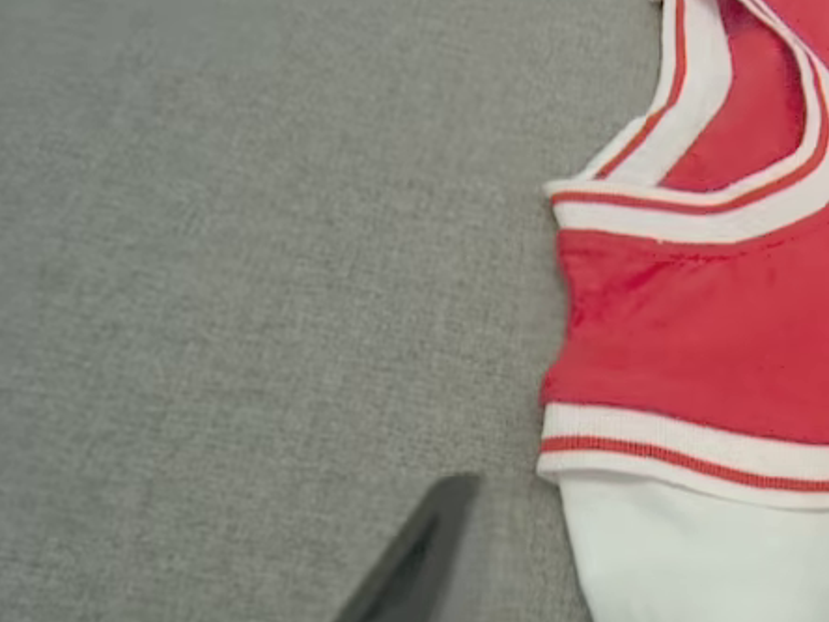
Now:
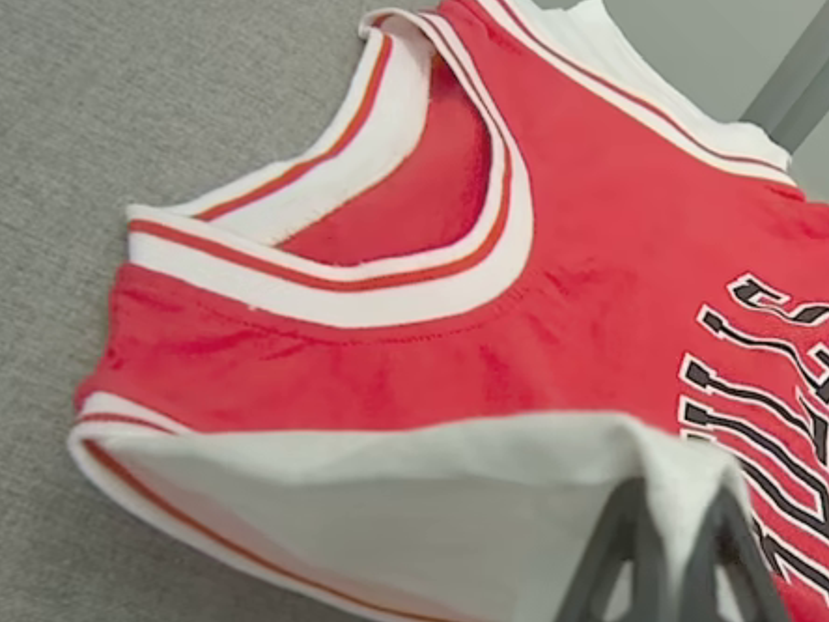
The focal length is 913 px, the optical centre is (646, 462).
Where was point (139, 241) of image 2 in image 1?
[562, 210]
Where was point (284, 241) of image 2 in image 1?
[664, 179]
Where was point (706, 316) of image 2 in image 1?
out of view
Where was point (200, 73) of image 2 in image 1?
[549, 70]
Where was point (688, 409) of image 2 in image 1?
out of view
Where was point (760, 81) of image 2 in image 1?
out of view
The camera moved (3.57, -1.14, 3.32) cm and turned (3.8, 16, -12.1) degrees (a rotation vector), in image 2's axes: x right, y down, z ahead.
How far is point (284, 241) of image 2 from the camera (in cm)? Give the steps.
Match in image 1: (664, 179)
Lens distortion: small
With the camera's turn undone = (664, 179) rotated by (-3.8, -16, 12.1) degrees = (462, 221)
Parallax in x = 462 - 284 = 178 px
Pixels from centre = 462 - 646 = -184 px
Depth = (focal length × move right - pixels from centre × move ahead) / parallax = (913 × 3.57 - (-184) × 3.32) / 178 = (3259.41 - (-610.88)) / 178 = 3870.29 / 178 = 21.7 cm
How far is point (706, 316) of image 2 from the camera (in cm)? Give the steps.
Match in image 1: out of view, so can't triangulate
Depth by eye ≈ 30.1 cm
